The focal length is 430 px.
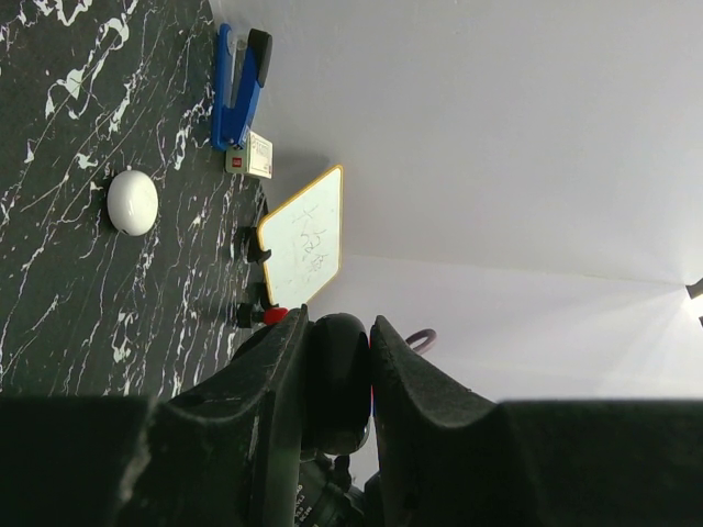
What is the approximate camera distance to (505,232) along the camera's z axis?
892mm

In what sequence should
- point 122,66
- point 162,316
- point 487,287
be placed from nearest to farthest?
1. point 122,66
2. point 162,316
3. point 487,287

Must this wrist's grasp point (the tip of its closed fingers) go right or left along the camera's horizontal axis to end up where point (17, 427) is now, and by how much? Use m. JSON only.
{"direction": "left", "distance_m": 0.023}

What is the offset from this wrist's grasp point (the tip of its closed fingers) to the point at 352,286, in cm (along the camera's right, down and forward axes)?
(2.2, 2.6, 85.4)

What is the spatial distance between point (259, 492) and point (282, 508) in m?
0.03

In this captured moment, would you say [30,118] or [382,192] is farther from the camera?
[382,192]

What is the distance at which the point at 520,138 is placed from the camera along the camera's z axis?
664 millimetres

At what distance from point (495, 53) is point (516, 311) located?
60.2cm

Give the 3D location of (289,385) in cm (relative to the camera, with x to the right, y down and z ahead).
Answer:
(-1.2, 2.7, 9.7)

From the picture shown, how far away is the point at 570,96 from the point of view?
585 mm

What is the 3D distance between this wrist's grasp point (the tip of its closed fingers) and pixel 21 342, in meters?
0.20

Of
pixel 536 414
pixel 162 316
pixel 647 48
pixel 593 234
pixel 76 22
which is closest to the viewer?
pixel 536 414

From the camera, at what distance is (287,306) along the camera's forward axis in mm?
853

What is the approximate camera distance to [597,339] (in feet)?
3.07

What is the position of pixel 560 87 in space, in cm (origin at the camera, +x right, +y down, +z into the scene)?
(29.2, -24.1, 57.4)

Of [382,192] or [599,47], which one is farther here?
[382,192]

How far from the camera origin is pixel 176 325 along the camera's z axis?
1.468 feet

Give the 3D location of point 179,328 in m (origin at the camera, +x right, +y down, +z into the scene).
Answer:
(-0.175, 0.066, 0.458)

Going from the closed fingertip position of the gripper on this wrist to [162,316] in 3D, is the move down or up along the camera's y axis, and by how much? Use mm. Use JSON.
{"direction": "down", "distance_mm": 30}

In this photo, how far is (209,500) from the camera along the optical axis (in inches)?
2.07

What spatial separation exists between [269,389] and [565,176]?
0.77m

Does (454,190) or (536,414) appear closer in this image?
(536,414)

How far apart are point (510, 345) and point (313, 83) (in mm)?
673

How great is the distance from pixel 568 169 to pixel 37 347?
74.9 cm

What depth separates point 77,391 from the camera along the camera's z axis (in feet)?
0.96

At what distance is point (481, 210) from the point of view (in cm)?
83.5

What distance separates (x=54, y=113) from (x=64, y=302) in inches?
4.58
